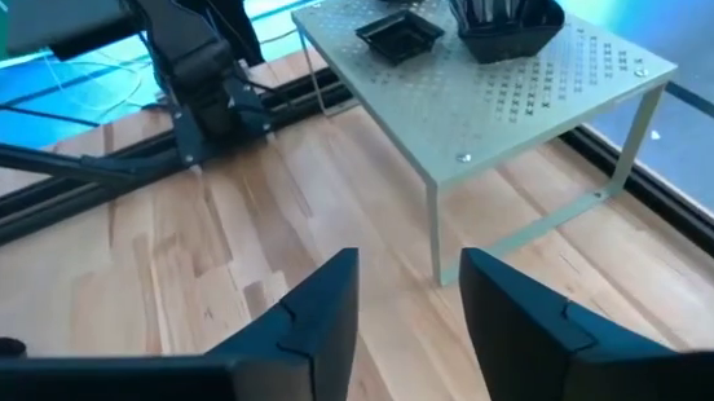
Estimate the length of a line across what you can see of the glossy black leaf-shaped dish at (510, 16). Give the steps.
Actual size ~ 8.8 cm
Opposite edges: (458, 28), (563, 11)
Apparent size = sqrt((563 - 458)**2 + (28 - 11)**2) = 106 px
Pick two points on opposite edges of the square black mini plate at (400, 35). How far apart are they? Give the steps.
Actual size ~ 6.2 cm
Opposite edges: (372, 48), (433, 23)
Apparent size = sqrt((433 - 372)**2 + (48 - 23)**2) = 66 px
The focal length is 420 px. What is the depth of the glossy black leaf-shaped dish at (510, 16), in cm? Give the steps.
Depth = focal length * actual size / apparent size = 420 * 8.8 / 106 = 34.9 cm
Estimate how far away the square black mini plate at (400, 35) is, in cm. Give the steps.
Depth = focal length * actual size / apparent size = 420 * 6.2 / 66 = 39.5 cm
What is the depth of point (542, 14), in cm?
36.0
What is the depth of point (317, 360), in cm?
6.1
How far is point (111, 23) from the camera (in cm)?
77.7
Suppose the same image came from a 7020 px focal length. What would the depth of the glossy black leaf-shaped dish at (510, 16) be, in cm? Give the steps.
Depth = focal length * actual size / apparent size = 7020 * 8.8 / 106 = 582.8 cm
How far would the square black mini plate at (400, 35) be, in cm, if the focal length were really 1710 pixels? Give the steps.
Depth = focal length * actual size / apparent size = 1710 * 6.2 / 66 = 160.6 cm
